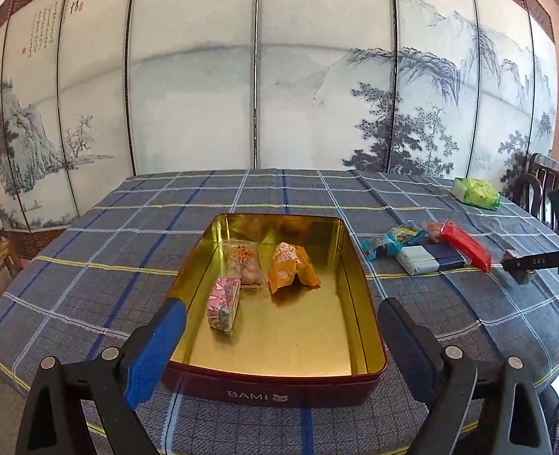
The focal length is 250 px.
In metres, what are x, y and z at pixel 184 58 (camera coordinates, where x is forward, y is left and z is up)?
(0.673, 0.323, 0.572)

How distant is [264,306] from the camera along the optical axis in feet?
0.875

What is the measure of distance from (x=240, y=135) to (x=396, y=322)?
83.5cm

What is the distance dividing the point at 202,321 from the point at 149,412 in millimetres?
115

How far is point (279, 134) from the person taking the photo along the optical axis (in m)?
0.823

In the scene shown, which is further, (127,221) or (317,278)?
(127,221)

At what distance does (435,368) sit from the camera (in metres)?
0.056

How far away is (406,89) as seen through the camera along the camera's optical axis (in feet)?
2.407

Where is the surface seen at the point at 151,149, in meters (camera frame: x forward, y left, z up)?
(0.822, 0.478, 0.289)

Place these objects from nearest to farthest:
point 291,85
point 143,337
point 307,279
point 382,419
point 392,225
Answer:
point 143,337, point 382,419, point 307,279, point 392,225, point 291,85

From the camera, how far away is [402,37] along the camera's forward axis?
63.0 cm

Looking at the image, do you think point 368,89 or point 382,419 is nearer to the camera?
point 382,419

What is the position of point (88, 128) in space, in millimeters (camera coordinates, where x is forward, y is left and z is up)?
(777, 809, 419)

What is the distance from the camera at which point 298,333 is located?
0.775ft

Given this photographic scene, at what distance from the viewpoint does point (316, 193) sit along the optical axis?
22.58 inches

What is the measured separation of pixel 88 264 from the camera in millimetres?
315

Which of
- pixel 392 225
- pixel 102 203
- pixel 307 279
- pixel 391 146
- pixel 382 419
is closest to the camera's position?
pixel 382 419

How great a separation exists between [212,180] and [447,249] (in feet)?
1.891

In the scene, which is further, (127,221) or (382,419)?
(127,221)

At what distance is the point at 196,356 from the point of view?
0.677ft

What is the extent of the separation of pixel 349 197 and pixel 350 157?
370 millimetres

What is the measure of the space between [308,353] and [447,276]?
241 mm

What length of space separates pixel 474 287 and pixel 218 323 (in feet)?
1.136
